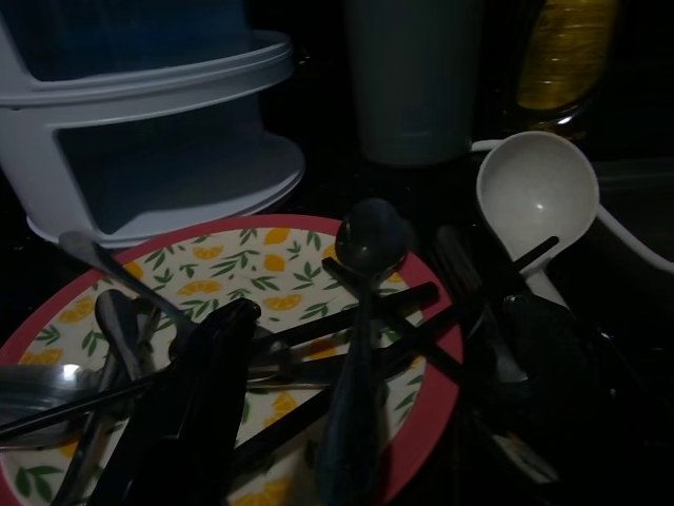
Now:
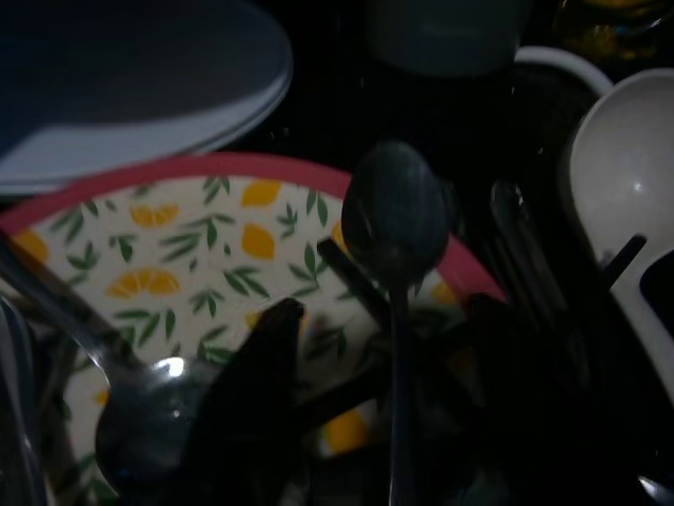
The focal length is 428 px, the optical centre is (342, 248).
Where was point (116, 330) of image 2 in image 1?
[182, 310]
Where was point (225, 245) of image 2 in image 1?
[253, 265]
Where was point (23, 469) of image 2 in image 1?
[128, 366]
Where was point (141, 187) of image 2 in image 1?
[200, 237]
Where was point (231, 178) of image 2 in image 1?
[257, 229]
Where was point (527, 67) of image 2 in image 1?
[478, 154]
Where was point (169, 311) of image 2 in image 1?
[214, 300]
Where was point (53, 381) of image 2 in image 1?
[144, 333]
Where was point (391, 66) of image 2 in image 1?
[377, 163]
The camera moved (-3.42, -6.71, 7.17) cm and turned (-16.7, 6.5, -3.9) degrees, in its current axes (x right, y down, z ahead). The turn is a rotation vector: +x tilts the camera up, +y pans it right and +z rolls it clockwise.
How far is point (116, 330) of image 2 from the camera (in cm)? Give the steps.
Same point in image 1: (182, 310)
Lens distortion: small
With the camera's turn undone = (182, 310) rotated by (16.7, -6.5, 3.9) degrees = (123, 171)
Shift in y = 171 - 330 = -159 px
Pixels from centre = 171 - 248 = -77 px
Depth = (focal length * move down - pixels from centre * move ahead) / shift = (428 * (-6.71) - (-77) * 7.17) / (-159) = (-2871.88 - (-552.09)) / (-159) = -2319.79 / (-159) = 14.6 cm
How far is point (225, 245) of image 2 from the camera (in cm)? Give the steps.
Same point in image 1: (253, 265)
Lens distortion: small
With the camera's turn undone = (253, 265) rotated by (16.7, -6.5, 3.9) degrees = (200, 128)
Shift in y = 128 - 245 = -117 px
Pixels from centre = 128 - 248 = -120 px
Depth = (focal length * move down - pixels from centre * move ahead) / shift = (428 * (-6.71) - (-120) * 7.17) / (-117) = (-2871.88 - (-860.4)) / (-117) = -2011.48 / (-117) = 17.2 cm
